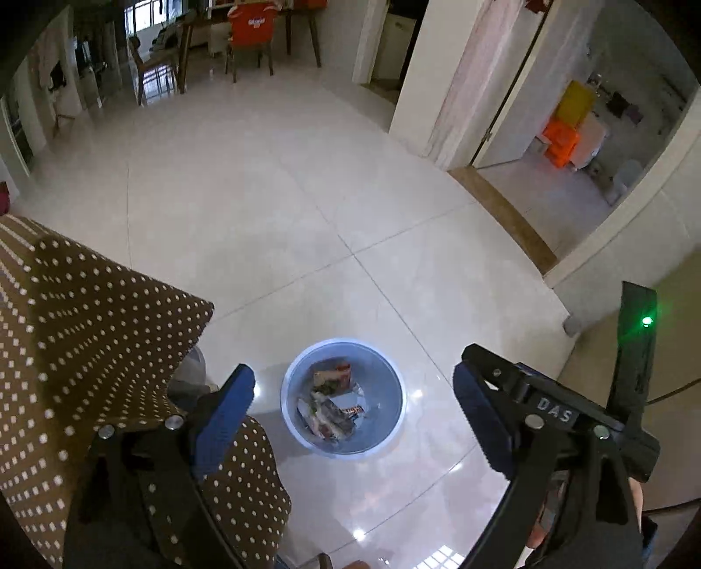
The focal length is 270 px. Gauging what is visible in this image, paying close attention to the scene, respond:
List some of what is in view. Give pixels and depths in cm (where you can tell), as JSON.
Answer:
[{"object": "doorway", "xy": [547, 153], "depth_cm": 190.1}, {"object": "green light", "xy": [647, 321]}, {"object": "round blue bin", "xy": [291, 409]}, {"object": "brown polka-dot cloth", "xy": [88, 350]}]

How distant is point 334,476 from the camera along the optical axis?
58.5 centimetres

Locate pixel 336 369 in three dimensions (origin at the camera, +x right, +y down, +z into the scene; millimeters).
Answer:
(-37, 180, 620)

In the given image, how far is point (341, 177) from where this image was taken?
3.693 feet

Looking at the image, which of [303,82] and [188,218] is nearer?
[188,218]

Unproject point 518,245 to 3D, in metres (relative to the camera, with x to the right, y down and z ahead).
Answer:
(0.818, -0.235, 1.133)

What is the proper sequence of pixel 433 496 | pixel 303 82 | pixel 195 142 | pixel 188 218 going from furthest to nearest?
pixel 303 82
pixel 195 142
pixel 188 218
pixel 433 496

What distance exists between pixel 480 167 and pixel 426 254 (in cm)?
93.8

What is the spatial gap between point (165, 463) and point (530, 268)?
137.0 centimetres

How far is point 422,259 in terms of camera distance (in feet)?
3.180

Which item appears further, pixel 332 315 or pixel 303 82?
pixel 303 82

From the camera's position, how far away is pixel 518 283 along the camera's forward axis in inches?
39.86

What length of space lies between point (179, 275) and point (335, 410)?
26.13 inches

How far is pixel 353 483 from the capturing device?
1.910 feet

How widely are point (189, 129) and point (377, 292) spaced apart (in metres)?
1.532

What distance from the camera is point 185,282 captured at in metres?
0.769

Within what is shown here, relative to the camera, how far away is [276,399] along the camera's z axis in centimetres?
66.1

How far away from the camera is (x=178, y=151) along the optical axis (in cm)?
109.2
